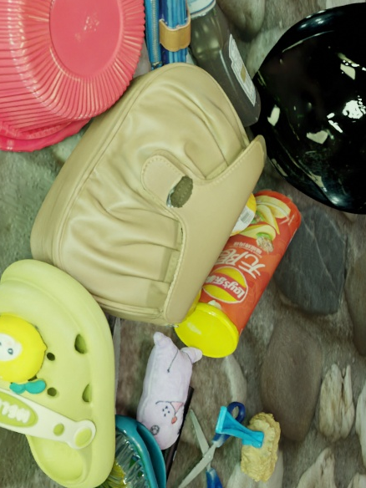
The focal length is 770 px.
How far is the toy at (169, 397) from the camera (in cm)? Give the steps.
Edge pixels: (190, 347), (160, 448)
Actual span parallel to the image plane ~ 10.3 cm
Span in the image = sqrt((190 - 160)**2 + (448 - 347)**2) = 105 px
Distance = focal length * actual span / span in the image = 770 * 10.3 / 105 = 75.5 cm
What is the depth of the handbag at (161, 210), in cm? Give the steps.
Edge pixels: (213, 78), (94, 298)
Actual span parallel to the image plane ~ 19.8 cm
Span in the image = sqrt((213 - 94)**2 + (298 - 78)**2) = 250 px
Distance = focal length * actual span / span in the image = 770 * 19.8 / 250 = 61.0 cm
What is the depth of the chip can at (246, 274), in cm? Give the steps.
Edge pixels: (288, 197), (198, 349)
Actual span parallel to the image plane ~ 19.5 cm
Span in the image = sqrt((288 - 198)**2 + (349 - 197)**2) = 177 px
Distance = focal length * actual span / span in the image = 770 * 19.5 / 177 = 84.8 cm
